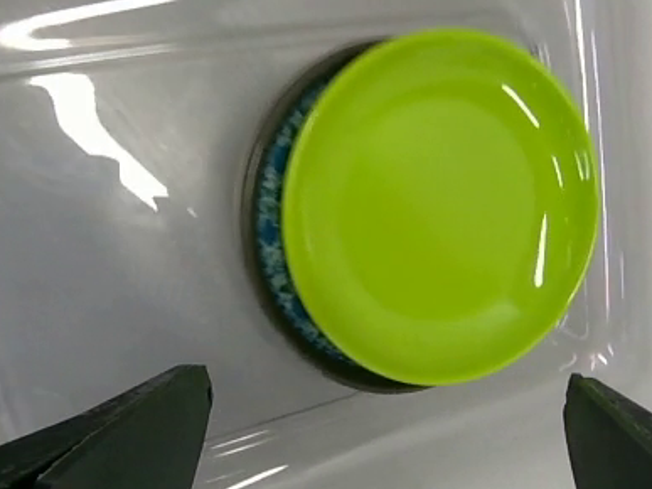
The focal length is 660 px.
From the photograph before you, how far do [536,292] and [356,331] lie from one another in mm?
91

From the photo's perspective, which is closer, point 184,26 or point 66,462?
point 66,462

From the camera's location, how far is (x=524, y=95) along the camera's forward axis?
0.29 meters

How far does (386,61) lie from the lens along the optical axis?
0.867 feet

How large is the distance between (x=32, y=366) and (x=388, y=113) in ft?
0.61

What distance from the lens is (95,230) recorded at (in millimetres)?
300

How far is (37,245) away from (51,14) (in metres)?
0.09

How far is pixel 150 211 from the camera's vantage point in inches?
12.05

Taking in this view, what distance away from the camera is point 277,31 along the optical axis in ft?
1.03

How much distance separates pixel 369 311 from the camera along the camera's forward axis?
276mm

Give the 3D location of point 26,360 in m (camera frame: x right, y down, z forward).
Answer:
(-0.127, 0.050, 0.296)

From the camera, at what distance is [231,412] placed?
32.5 centimetres

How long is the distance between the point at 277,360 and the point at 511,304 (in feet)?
0.39

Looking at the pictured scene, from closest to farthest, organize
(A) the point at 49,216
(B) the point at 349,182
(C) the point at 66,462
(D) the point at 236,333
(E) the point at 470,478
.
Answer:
(C) the point at 66,462, (B) the point at 349,182, (A) the point at 49,216, (D) the point at 236,333, (E) the point at 470,478

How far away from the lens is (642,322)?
0.40 m

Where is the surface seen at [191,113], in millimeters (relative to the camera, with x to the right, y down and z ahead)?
(-58, -57, 308)

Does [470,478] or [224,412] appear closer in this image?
[224,412]

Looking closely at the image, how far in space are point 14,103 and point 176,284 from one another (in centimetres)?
9.6

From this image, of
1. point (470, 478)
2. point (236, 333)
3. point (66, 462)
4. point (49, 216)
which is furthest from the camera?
point (470, 478)

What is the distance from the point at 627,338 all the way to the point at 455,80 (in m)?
0.22

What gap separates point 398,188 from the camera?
0.907ft

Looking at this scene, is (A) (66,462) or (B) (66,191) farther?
(B) (66,191)

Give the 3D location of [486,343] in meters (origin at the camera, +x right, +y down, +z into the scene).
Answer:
(0.073, 0.045, 0.295)
